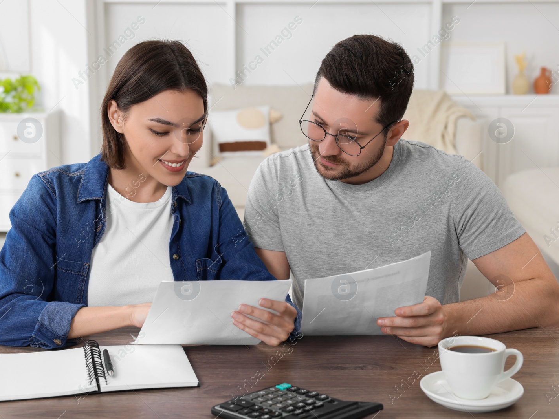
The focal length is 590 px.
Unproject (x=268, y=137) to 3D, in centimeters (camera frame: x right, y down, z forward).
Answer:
(-8, -51, 410)

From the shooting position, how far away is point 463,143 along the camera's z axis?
3.73m

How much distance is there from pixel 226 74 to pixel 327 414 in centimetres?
426

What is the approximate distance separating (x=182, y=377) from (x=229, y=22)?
13.6 feet

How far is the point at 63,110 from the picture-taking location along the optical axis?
4.40m

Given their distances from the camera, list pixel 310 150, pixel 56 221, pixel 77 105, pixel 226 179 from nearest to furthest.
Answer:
pixel 56 221
pixel 310 150
pixel 226 179
pixel 77 105

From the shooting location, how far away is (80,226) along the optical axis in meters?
1.22

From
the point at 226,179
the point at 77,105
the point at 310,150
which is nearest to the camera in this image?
the point at 310,150

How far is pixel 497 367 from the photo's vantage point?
80 cm

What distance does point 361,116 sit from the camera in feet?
4.36

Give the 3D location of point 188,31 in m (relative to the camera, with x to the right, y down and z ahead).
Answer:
(-0.73, -1.43, 4.69)

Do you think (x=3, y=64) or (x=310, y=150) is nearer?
(x=310, y=150)

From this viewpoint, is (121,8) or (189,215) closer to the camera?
(189,215)

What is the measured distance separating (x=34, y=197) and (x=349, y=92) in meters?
0.71

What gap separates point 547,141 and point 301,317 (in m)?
4.28

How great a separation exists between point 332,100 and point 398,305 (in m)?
0.50

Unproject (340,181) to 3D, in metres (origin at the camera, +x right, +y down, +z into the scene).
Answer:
(0.15, -0.07, 1.44)

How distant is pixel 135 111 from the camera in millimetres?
1249

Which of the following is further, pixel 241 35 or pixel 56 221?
pixel 241 35

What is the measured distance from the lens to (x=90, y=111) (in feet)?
14.5

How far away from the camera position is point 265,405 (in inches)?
30.0

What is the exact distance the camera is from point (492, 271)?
53.1 inches

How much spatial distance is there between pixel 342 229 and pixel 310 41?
3.59 meters
